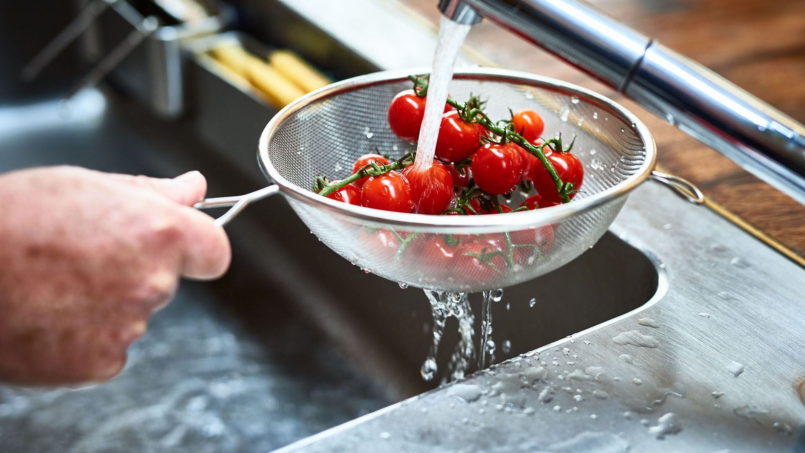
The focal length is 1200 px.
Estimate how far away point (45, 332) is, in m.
0.490
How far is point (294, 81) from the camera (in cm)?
91.6
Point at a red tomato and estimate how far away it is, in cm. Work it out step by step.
Position in the image: (408, 114)
Edge pixels: (399, 137), (415, 93)
Apparent size = sqrt((415 - 399)^2 + (137 - 93)^2) = 47 px
Actual size: about 2.5 cm
Distance = focal length * actual size / apparent size = 1200 * 2.5 / 47 = 63.8 cm
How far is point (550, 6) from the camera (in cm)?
53.6
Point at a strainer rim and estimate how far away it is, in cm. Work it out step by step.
Position in the image: (460, 219)
Edge pixels: (260, 158), (656, 158)
Apparent size = 656 - 260 = 396 px
Actual size: about 18.6 cm
Distance = focal length * actual size / apparent size = 1200 * 18.6 / 396 = 56.4 cm
